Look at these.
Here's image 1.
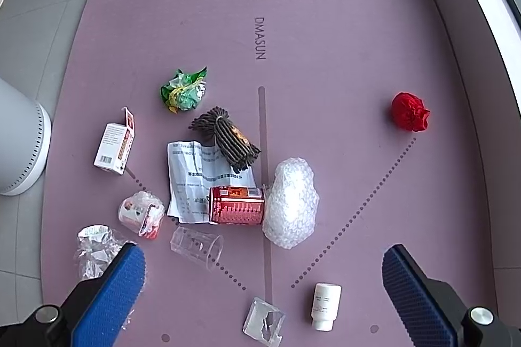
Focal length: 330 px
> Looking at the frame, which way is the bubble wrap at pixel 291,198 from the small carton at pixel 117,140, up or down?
Down.
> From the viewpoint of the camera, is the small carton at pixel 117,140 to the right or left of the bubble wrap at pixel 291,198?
Left.
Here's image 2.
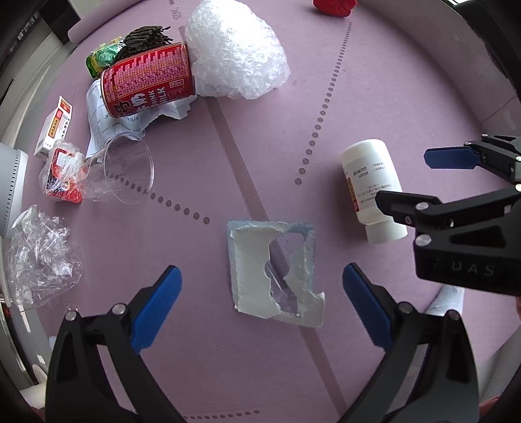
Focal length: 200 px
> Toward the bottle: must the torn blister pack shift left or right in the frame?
Right.
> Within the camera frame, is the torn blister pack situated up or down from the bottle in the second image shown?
Down.
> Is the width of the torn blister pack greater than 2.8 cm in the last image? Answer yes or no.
Yes.
